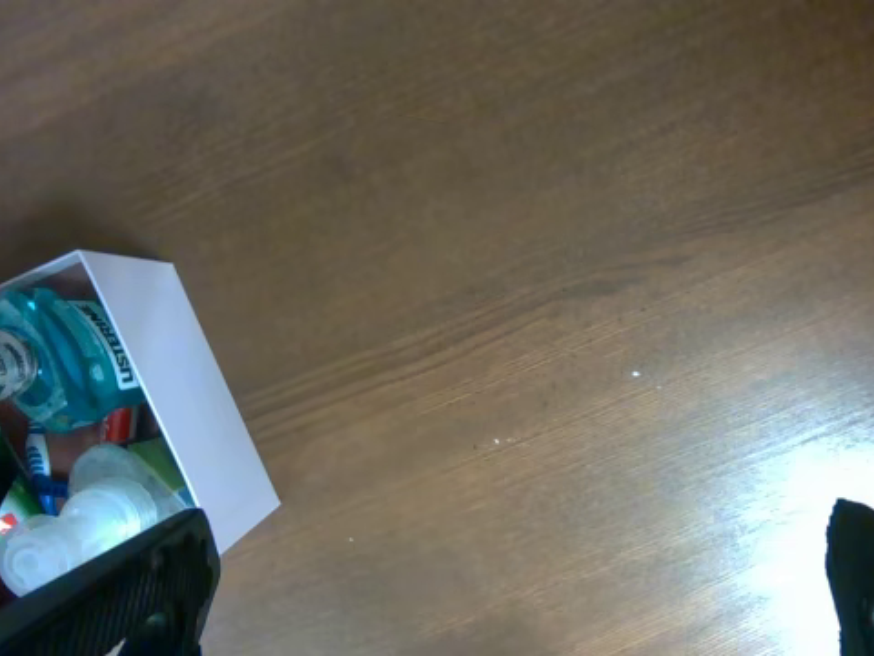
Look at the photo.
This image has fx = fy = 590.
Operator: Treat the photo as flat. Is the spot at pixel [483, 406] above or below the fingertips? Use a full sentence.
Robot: In the photo, the spot at pixel [483, 406] is above the fingertips.
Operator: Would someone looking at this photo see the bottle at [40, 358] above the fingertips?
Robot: Yes.
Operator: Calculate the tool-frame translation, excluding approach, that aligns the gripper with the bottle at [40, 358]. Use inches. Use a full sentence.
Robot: Aligning the claw with the bottle at [40, 358] in gripper coordinates takes 8.8 inches left and 2.4 inches down.
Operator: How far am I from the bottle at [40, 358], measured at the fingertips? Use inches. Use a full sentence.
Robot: The separation between the fingertips and the bottle at [40, 358] measures 11.6 inches.
